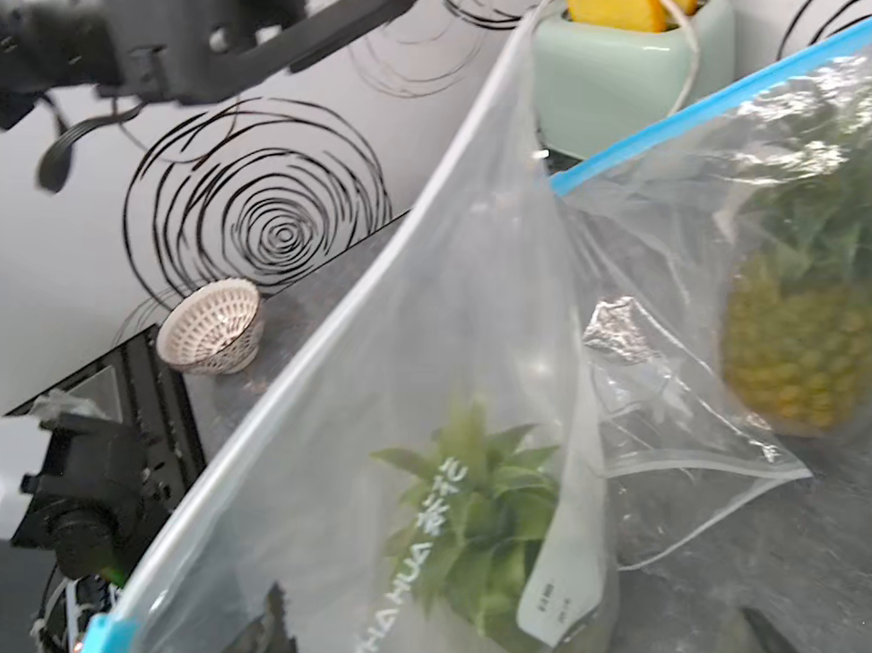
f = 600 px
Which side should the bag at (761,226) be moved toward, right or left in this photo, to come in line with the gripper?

left

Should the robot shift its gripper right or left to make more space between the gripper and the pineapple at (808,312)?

left

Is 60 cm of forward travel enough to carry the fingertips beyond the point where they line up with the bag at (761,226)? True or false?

true

